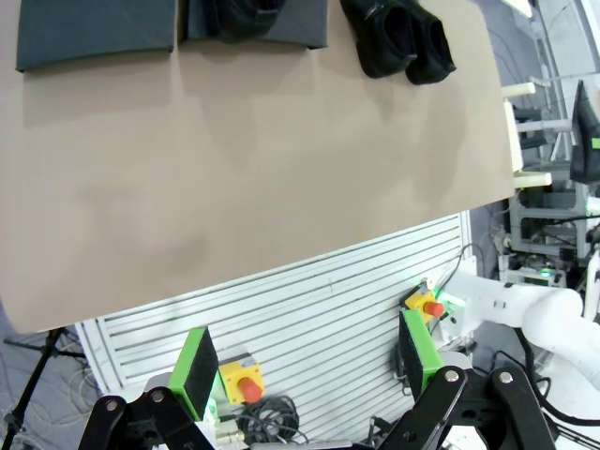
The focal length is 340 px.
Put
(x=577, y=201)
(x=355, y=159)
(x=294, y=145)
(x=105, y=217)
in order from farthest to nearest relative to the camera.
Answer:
1. (x=577, y=201)
2. (x=355, y=159)
3. (x=294, y=145)
4. (x=105, y=217)

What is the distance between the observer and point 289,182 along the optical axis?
529 mm

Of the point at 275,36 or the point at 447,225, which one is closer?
the point at 275,36

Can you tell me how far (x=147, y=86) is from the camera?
0.41m

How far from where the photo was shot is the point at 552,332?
0.57 metres

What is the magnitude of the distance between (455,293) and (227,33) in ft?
2.74

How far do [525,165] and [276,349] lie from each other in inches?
119.72

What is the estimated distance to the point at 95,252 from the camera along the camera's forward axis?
39.7 cm

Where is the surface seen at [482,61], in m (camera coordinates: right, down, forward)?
(0.504, -0.477, 0.777)

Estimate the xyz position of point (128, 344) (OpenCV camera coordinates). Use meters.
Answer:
(-0.323, 0.211, 0.549)

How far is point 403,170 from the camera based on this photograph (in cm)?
64.5

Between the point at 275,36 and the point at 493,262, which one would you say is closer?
the point at 275,36

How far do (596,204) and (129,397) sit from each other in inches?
104.17

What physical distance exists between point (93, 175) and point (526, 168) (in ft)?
10.88

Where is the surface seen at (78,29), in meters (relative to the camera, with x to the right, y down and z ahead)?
(-0.275, -0.246, 0.295)

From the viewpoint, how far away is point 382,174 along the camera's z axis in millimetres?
619

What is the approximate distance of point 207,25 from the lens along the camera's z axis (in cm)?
37.7

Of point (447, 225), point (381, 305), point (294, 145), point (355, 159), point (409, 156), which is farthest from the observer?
point (447, 225)

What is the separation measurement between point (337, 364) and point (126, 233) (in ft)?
1.88

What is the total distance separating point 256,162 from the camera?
50.1 centimetres

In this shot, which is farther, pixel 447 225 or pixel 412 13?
pixel 447 225

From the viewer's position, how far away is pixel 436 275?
0.91 metres

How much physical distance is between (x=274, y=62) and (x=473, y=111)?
0.55 metres
